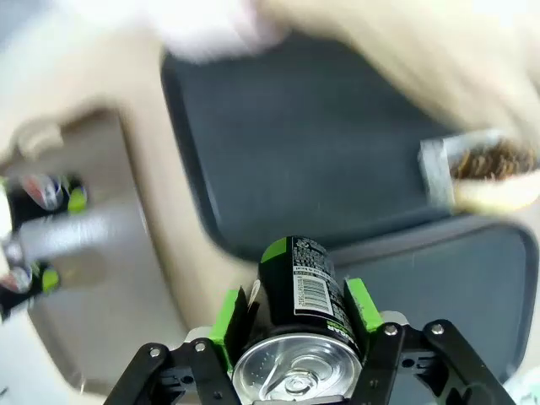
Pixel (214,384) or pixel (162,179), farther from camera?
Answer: Pixel (162,179)
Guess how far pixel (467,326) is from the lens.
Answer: 30.1 cm
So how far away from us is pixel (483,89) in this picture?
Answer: 25.0 cm
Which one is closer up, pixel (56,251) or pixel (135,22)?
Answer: Pixel (135,22)
